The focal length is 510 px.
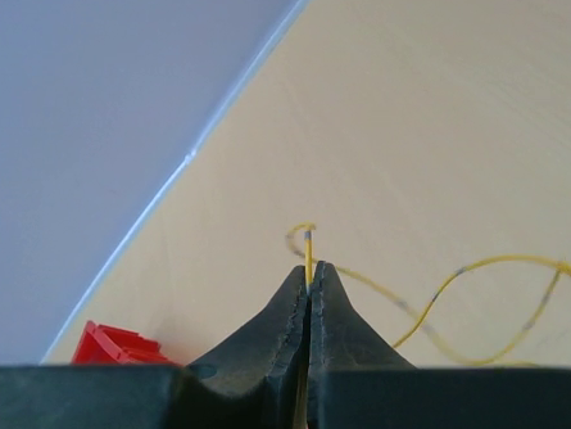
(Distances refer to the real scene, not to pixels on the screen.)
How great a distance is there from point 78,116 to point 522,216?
0.592m

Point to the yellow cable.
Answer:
(522,274)

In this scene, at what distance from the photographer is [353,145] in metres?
0.458

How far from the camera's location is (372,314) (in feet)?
1.209

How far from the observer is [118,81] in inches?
26.82

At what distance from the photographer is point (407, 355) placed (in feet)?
1.085

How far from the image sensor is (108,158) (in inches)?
29.51

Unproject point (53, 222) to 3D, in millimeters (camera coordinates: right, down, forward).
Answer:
(-347, 13, 794)

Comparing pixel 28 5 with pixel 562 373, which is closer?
pixel 562 373

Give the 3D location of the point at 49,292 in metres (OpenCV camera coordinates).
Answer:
(-0.390, 0.129, 0.878)

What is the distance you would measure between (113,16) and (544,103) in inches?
20.28

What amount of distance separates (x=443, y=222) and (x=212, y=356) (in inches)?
11.37

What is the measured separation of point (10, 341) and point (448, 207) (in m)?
0.856

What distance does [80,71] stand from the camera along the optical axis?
2.169 feet

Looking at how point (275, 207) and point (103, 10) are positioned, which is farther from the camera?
point (103, 10)

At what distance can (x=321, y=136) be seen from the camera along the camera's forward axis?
0.505 metres

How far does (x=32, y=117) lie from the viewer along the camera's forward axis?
0.684m

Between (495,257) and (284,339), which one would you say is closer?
(284,339)
